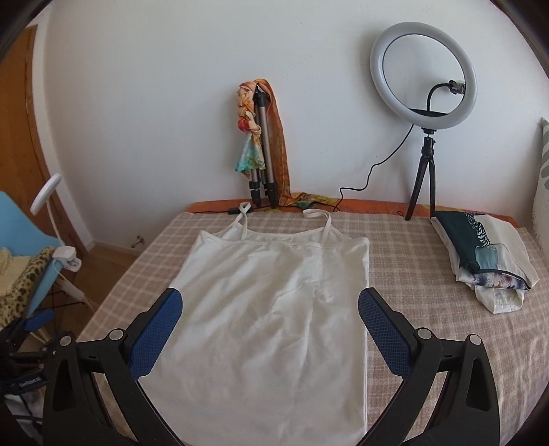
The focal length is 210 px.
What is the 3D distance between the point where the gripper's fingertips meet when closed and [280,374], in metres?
0.170

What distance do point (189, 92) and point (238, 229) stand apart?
0.419 metres

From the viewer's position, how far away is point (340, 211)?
497mm

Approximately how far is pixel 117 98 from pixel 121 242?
33.87 inches

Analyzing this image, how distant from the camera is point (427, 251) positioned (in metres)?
0.339

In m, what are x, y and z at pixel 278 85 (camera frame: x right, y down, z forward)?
(0.019, -0.342, 0.428)

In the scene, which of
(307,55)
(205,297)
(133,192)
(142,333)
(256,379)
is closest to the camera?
(142,333)

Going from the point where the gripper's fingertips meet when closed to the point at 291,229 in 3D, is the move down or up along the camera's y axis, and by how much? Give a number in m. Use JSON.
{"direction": "up", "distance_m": 0.032}

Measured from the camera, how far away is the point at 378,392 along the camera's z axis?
17.0 centimetres

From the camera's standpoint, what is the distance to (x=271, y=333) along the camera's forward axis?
26.3 cm

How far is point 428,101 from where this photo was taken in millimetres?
297

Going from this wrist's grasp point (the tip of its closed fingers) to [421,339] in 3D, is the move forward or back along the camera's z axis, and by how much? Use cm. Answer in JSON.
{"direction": "back", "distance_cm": 7.3}

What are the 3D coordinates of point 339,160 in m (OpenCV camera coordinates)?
(0.178, -0.171, 0.501)

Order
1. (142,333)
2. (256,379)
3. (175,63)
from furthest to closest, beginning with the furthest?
(175,63) → (256,379) → (142,333)

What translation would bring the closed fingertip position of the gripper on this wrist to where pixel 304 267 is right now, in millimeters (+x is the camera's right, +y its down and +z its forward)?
(56, 31, 222)

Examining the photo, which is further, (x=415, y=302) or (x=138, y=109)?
(x=138, y=109)

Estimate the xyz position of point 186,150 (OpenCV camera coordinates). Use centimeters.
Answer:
(-26.3, -24.2, 59.7)

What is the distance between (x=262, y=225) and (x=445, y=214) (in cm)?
43.1

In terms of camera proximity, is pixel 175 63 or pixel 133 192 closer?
pixel 175 63

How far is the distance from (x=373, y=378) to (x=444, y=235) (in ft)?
1.080

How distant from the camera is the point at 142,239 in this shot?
959mm

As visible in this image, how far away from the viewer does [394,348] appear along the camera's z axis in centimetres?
6.4

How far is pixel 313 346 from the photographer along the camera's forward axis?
9.52 inches

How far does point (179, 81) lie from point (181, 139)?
187mm

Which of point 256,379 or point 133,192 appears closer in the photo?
point 256,379

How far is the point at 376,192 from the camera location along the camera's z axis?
521 mm

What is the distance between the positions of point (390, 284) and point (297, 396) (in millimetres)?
228
